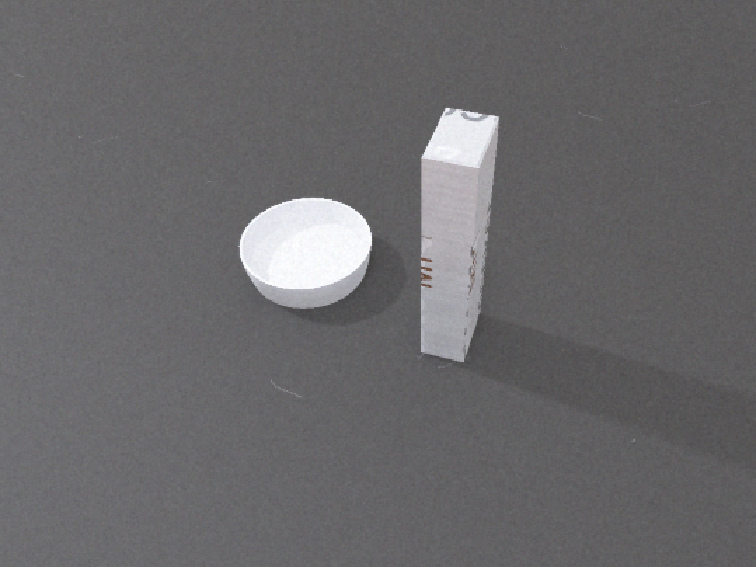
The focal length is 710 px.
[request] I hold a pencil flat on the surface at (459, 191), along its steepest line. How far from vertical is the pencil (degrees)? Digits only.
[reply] 0
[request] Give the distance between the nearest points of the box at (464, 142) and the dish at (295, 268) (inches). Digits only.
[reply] 1.4
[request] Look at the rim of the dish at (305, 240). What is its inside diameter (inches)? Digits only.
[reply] 2.3
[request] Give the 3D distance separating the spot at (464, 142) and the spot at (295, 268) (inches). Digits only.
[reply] 5.2
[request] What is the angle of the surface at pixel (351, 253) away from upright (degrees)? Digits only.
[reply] 90
